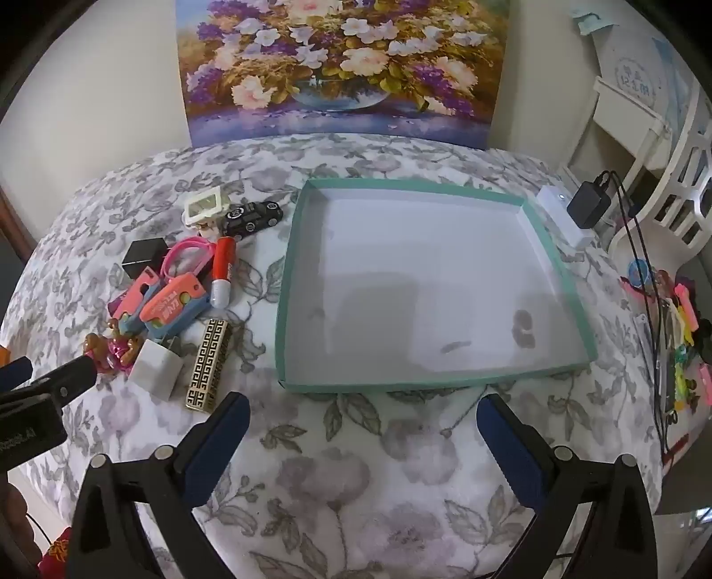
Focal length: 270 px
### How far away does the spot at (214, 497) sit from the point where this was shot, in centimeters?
It's 15.5 centimetres away.

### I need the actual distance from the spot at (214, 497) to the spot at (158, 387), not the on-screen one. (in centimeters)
It comes to 9.9 centimetres.

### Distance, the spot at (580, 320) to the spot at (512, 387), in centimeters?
The distance is about 11.5 centimetres.

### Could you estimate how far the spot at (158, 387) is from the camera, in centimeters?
17.6 centimetres.

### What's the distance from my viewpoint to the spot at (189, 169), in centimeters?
That's 37.1 centimetres.

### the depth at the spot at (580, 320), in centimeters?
About 22.1 centimetres from the camera.

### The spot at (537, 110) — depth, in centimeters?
It's roughly 38.4 centimetres from the lens.

